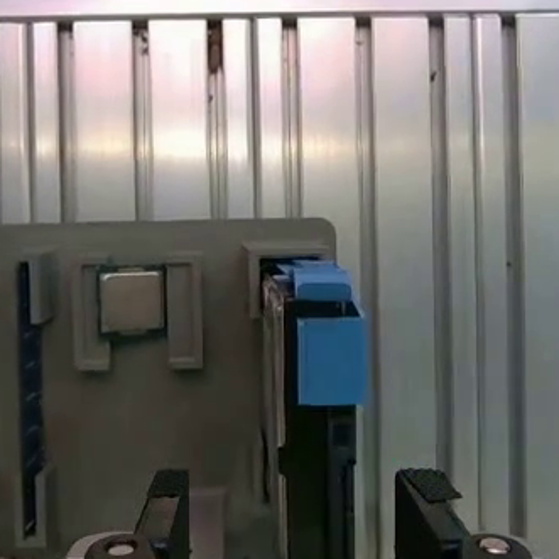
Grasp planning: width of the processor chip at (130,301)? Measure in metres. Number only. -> 0.031
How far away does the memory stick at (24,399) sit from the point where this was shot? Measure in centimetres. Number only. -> 32.9
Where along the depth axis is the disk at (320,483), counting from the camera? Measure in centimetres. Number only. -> 20.4
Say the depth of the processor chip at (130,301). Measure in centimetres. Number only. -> 34.0
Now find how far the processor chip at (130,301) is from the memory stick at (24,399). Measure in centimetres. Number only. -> 7.0
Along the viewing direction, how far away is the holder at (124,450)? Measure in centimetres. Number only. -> 35.0
